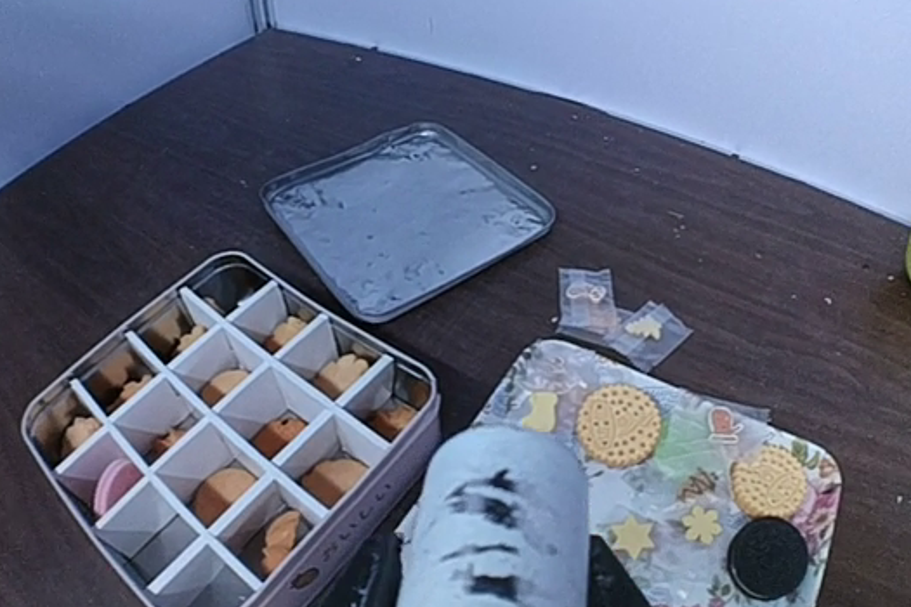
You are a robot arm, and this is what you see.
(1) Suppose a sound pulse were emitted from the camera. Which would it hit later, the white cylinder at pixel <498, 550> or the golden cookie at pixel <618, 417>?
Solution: the golden cookie
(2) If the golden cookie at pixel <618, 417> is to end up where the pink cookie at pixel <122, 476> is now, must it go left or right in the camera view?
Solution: left
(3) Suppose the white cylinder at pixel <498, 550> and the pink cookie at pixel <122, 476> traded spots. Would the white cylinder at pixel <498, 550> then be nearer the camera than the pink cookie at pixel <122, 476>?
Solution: no
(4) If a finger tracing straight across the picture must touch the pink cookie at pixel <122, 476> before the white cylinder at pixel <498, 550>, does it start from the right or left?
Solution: left
